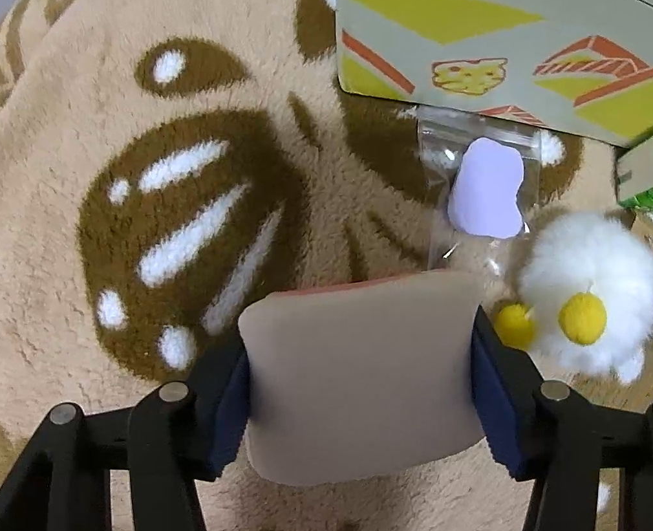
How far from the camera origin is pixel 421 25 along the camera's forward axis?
105mm

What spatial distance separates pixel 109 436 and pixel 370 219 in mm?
122

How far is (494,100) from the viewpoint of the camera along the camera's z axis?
0.140 m

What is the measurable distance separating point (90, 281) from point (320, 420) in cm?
12.6

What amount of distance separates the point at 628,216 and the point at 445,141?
0.100 metres

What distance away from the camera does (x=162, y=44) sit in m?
0.167

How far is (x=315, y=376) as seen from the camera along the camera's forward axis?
99 mm

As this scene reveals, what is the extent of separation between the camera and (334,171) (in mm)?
160

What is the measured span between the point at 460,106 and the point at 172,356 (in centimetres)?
15.9

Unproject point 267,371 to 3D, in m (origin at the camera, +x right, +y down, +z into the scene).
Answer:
(-0.015, 0.027, 0.099)

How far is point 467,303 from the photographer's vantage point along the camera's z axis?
0.101 metres

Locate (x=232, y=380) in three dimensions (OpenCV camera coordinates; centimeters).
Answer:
(-2.2, 2.7, 8.9)

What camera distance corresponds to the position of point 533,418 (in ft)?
0.227

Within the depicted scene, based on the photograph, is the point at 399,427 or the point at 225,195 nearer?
the point at 399,427

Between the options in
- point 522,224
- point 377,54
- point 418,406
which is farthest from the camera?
point 522,224

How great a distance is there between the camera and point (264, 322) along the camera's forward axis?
100mm

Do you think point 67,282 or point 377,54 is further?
point 67,282

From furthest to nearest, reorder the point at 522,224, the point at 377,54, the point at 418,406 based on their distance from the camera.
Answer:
the point at 522,224, the point at 377,54, the point at 418,406

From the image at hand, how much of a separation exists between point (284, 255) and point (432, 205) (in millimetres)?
63

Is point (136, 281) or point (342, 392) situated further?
point (136, 281)

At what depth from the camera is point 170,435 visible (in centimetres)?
6.9

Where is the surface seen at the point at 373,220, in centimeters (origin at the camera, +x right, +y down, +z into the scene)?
(1.9, -1.8, 15.8)

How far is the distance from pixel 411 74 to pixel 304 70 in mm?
53
